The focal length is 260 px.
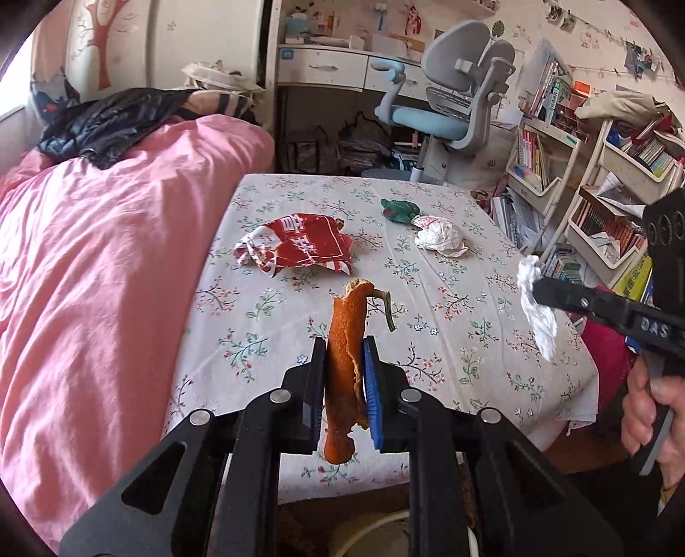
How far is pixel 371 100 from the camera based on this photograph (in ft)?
4.819

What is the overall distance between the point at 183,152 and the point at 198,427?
1.858ft

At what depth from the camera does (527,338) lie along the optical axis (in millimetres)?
260

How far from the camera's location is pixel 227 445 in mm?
64

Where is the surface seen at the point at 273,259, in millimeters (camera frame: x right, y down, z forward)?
(-70, -20, 265)

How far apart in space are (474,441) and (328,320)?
0.661 feet

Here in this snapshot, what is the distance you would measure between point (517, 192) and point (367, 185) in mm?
808

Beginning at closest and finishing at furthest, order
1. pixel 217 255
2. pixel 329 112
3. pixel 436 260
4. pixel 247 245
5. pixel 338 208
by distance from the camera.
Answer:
pixel 247 245, pixel 217 255, pixel 436 260, pixel 338 208, pixel 329 112

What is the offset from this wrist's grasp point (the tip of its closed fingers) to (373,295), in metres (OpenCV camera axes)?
(0.017, -0.026, 0.007)

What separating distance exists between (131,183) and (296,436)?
18.15 inches

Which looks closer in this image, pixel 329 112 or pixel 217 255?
pixel 217 255

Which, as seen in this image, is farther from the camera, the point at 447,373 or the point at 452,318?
the point at 452,318

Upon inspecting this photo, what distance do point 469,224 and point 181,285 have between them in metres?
0.470

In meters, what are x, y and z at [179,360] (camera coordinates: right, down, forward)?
(-0.144, 0.072, 0.195)

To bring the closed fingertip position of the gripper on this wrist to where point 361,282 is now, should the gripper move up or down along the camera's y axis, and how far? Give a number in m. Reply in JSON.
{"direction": "up", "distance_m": 0.033}

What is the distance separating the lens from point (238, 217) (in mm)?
362

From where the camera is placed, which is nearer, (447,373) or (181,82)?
(447,373)

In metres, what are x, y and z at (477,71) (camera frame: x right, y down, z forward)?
(0.431, -0.654, 0.555)

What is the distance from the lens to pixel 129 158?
40.0cm

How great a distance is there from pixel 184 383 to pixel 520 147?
123.9 cm

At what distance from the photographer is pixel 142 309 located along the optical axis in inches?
7.57

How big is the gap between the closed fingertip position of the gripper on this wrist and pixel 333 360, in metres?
0.023

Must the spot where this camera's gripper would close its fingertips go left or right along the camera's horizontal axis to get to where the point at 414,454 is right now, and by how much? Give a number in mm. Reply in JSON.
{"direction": "right", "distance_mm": 20}

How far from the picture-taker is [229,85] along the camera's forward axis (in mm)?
752

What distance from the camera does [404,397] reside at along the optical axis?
3.03 inches

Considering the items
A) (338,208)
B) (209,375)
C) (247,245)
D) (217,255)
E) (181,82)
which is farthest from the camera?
(181,82)

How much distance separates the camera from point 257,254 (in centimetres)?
26.3
